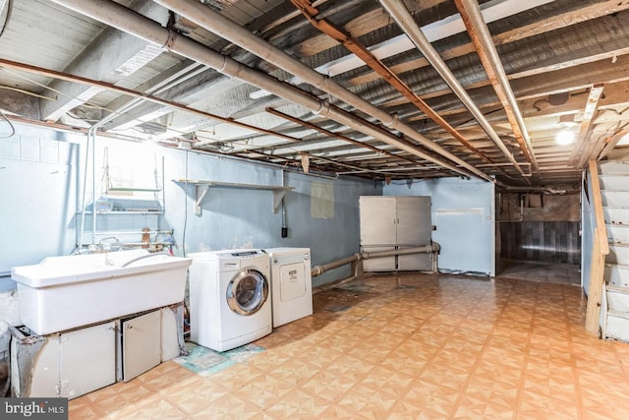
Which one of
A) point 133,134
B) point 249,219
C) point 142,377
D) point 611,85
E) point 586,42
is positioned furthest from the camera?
point 249,219

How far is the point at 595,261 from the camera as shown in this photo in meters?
3.31

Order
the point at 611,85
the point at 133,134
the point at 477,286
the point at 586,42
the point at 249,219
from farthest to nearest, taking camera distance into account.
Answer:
the point at 477,286 > the point at 249,219 > the point at 133,134 > the point at 611,85 > the point at 586,42

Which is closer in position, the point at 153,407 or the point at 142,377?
the point at 153,407

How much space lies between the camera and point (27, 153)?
251cm

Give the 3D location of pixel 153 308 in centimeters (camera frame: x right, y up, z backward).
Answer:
(-138, -84, -267)

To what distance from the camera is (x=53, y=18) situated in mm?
1423

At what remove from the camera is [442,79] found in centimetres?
171

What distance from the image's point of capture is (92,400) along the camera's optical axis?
224 centimetres

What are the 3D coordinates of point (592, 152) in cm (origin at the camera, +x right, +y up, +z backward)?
(339, 70, -379)

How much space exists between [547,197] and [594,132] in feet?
22.2

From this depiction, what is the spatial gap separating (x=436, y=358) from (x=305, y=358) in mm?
1185

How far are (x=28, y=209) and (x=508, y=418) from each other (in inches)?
151

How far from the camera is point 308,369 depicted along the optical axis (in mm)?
2635

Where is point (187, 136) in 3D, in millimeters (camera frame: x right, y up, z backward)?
(-1334, 773, -3258)

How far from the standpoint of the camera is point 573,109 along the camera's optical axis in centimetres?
225

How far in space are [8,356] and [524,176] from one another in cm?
733

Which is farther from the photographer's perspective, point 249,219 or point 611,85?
point 249,219

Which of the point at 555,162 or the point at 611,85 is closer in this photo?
the point at 611,85

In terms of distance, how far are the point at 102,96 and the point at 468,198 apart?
6.34m

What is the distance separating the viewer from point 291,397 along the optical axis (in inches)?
88.0

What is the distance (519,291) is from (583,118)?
3597mm

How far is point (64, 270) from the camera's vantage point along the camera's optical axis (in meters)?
2.34
